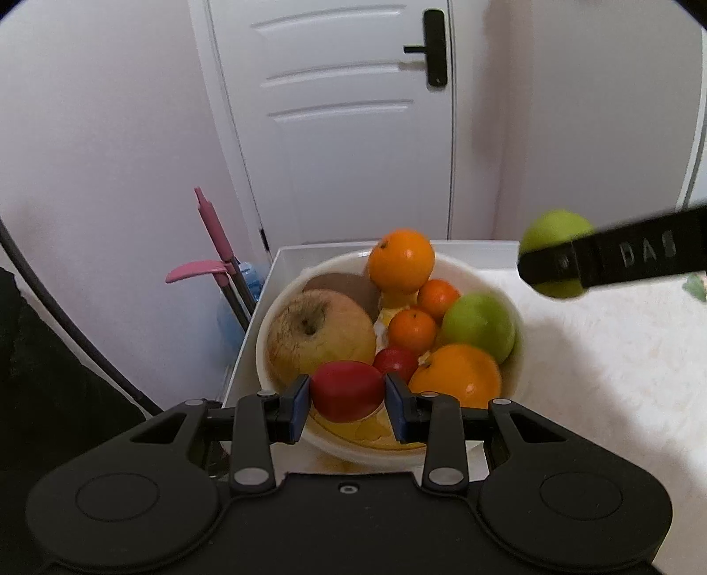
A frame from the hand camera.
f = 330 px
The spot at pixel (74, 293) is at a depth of 46.6 cm.
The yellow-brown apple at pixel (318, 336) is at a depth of 19.5 cm.
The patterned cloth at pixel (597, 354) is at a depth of 23.2 cm.
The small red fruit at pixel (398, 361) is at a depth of 21.6 cm.
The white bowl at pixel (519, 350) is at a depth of 21.2 cm.
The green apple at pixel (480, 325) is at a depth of 20.6 cm.
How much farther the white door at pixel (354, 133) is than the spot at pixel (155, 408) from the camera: 59.4 cm.
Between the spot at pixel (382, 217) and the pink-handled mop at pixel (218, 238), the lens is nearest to the pink-handled mop at pixel (218, 238).
